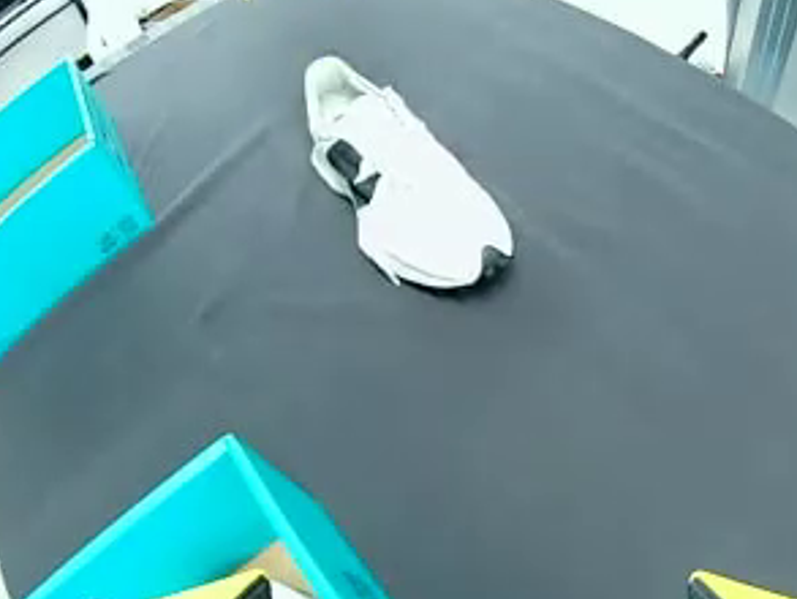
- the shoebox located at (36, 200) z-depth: 44 centimeters
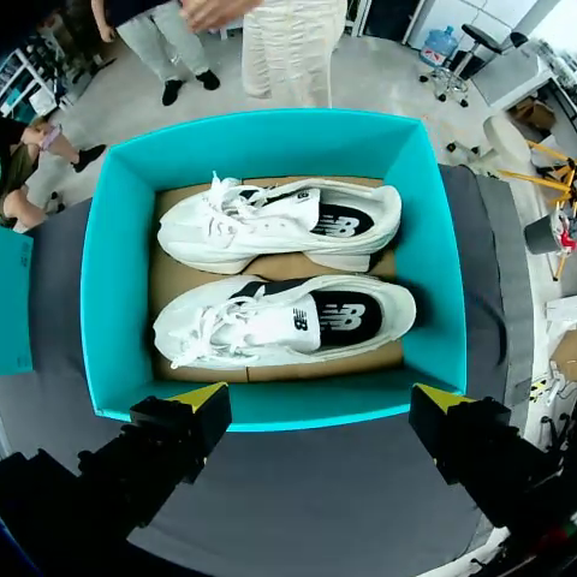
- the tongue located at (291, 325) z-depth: 23 centimeters
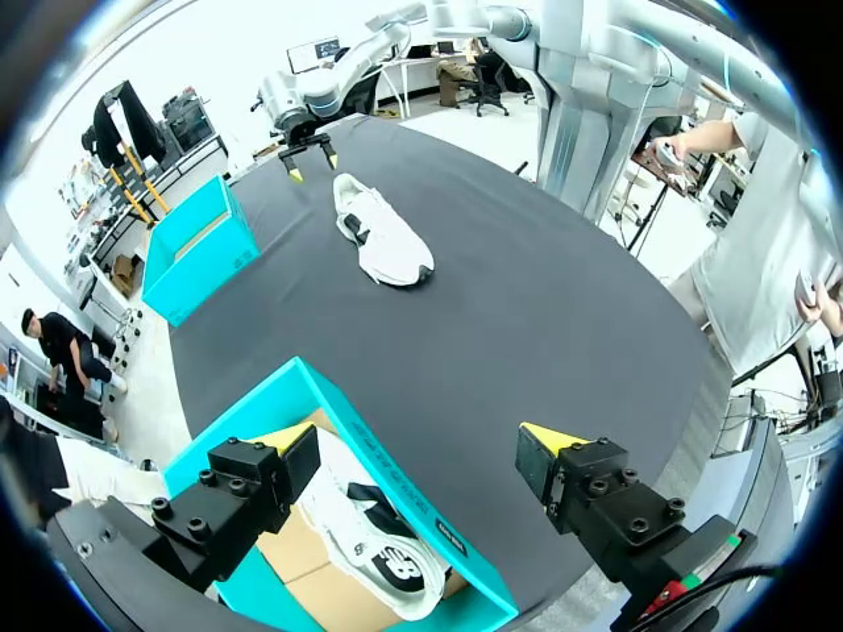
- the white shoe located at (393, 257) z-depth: 46 centimeters
